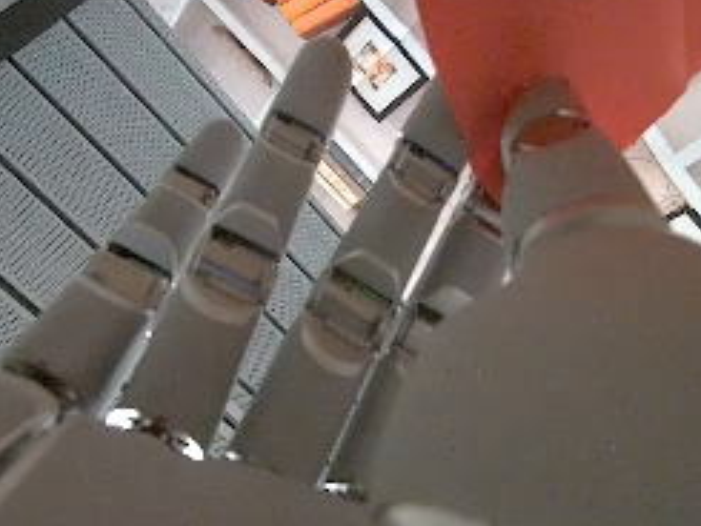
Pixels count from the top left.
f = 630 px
Point column 164, row 32 or point column 693, row 210, which one's closer?
Point column 693, row 210.

Point column 90, row 127 or point column 693, row 115, which one's closer?
Point column 693, row 115.

Point column 390, row 72 or point column 30, row 278, which one's closer?
Point column 390, row 72.

